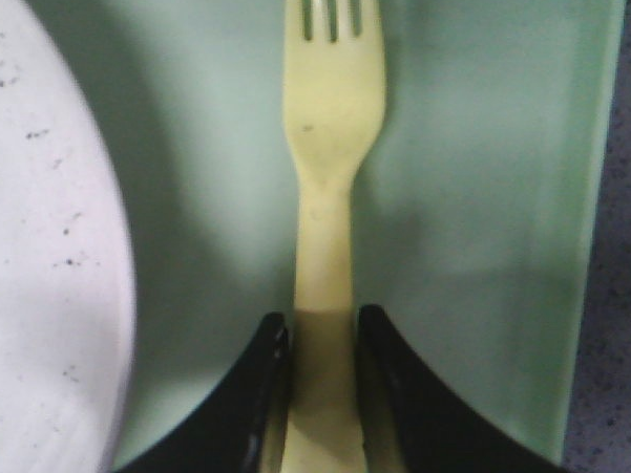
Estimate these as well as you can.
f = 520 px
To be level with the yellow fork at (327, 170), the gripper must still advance 17 millimetres.
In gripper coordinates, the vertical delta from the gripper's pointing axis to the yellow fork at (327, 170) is 37 millimetres up.
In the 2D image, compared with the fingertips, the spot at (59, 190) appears higher.
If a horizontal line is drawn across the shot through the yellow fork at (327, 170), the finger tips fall below it.
